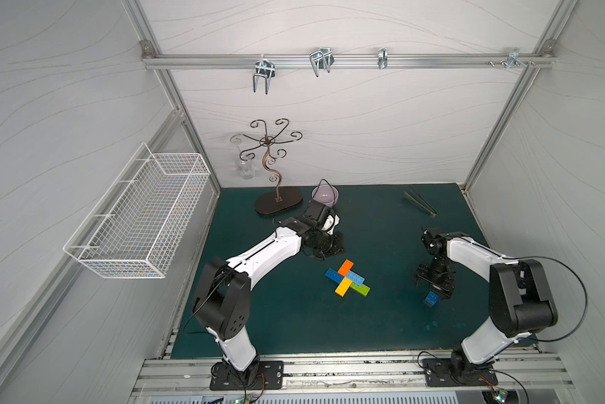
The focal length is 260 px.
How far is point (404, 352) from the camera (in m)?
0.81
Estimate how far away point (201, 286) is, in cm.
48.2
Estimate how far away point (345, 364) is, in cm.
78.1
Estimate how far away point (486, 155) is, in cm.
110.9
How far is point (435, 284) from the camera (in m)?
0.81
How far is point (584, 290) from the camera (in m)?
0.44
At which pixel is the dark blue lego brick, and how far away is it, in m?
(331, 273), 0.944 m
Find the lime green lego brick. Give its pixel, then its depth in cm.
(364, 290), 91.0 cm
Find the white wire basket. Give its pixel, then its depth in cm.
(165, 193), 77.7 cm
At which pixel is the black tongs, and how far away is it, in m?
(426, 207), 1.154 m
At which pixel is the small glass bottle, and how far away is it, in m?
(246, 168), 0.996 m
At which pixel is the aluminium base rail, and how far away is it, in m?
(407, 372), 0.771 m
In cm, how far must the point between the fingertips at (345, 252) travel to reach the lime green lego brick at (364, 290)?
16.2
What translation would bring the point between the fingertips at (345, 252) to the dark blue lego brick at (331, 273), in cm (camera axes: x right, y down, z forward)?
-4.8, 8.8, 7.9
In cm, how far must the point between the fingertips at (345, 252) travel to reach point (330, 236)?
10.4
